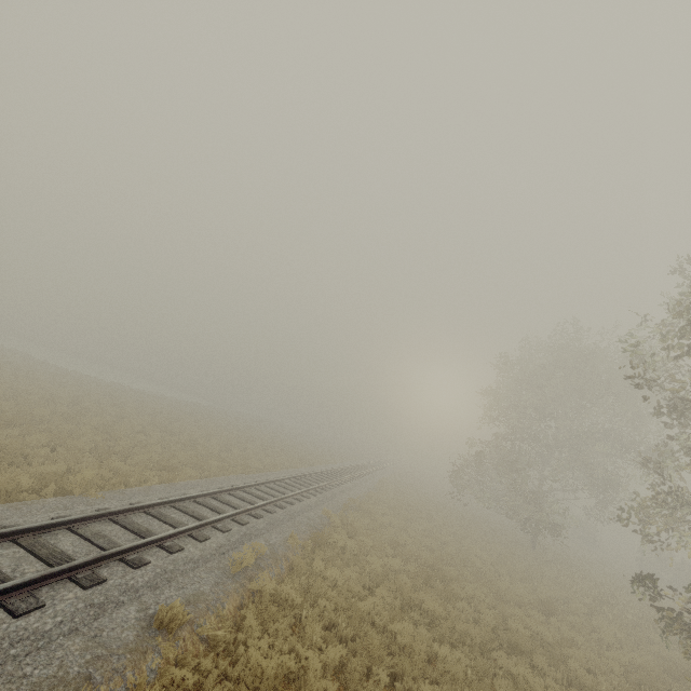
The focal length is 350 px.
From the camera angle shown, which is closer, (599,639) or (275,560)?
(275,560)

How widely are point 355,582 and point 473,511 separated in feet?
102

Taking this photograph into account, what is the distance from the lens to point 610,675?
1024 cm

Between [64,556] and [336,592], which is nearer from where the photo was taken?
[64,556]

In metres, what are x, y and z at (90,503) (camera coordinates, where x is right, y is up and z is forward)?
(-6.89, -4.27, 9.32)

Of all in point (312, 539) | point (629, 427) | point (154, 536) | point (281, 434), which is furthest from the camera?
point (281, 434)

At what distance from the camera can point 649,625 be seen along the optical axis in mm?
15977

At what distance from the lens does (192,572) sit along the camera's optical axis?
7770 millimetres

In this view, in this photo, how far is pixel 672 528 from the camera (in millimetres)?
11867

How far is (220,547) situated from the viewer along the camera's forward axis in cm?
917

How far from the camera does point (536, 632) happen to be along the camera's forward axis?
1128 centimetres

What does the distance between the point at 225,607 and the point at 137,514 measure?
3794mm

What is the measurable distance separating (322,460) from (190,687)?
1211 inches

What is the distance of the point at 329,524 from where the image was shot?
1519cm

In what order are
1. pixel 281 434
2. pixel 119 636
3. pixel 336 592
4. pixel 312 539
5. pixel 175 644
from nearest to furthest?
pixel 119 636 → pixel 175 644 → pixel 336 592 → pixel 312 539 → pixel 281 434

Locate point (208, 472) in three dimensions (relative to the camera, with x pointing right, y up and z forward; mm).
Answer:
(-6578, -6110, 16641)

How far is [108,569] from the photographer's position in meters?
6.65

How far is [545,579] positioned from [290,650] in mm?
17023

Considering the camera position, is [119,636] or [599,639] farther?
[599,639]
